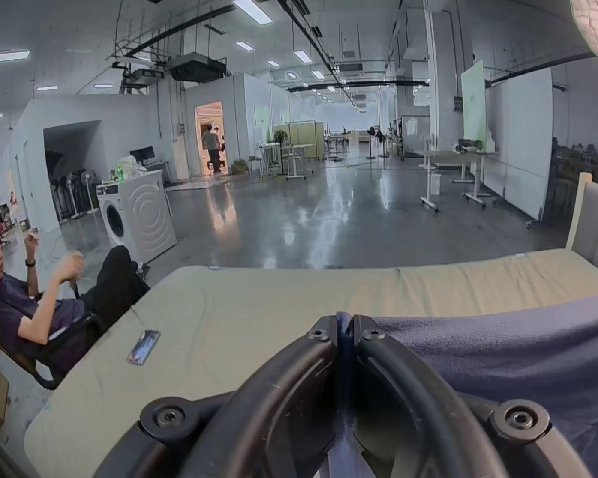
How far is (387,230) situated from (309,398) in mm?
2498

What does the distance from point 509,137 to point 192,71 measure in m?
7.167

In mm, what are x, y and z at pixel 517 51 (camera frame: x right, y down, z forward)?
(6074, -5376, 3520)

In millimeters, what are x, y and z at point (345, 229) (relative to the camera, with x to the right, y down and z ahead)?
(491, -96, 2571)

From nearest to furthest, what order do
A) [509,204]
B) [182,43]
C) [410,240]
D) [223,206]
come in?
1. [410,240]
2. [509,204]
3. [223,206]
4. [182,43]

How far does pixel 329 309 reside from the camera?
76.9 centimetres

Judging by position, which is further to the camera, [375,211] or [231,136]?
[231,136]

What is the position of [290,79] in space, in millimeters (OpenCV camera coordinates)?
(-432, -4855, 6487)

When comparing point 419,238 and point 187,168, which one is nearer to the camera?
point 419,238

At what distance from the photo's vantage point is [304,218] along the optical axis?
305.5 cm

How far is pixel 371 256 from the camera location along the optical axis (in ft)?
6.482

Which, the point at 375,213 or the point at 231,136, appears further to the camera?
the point at 231,136

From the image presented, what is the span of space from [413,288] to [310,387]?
2.701ft

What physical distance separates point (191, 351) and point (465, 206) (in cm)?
331.5

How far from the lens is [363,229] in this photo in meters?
2.506

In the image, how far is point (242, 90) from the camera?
5783 mm

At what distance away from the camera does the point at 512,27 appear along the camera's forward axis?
2982mm

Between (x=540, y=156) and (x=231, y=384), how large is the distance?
318.8cm

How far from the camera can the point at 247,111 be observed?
19.788 ft

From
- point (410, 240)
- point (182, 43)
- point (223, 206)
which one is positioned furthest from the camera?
point (182, 43)

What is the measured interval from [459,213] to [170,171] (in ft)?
23.521

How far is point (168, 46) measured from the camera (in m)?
4.754

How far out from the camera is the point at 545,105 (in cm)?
131.3
